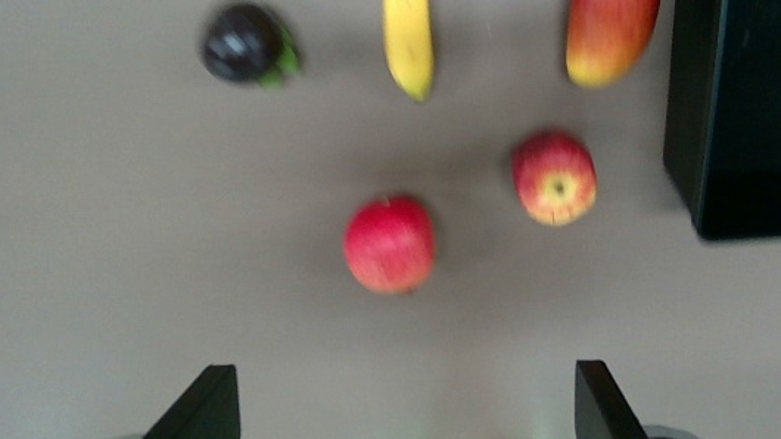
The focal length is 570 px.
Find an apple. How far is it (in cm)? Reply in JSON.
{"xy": [554, 176], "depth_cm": 43.4}
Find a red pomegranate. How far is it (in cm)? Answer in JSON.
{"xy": [391, 242], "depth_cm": 45.2}
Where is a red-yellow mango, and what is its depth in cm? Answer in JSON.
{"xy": [613, 0], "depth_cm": 38.6}
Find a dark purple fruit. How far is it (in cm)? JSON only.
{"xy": [248, 41], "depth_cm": 39.4}
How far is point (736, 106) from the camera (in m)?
0.470
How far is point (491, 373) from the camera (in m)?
0.595
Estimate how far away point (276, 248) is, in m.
0.532
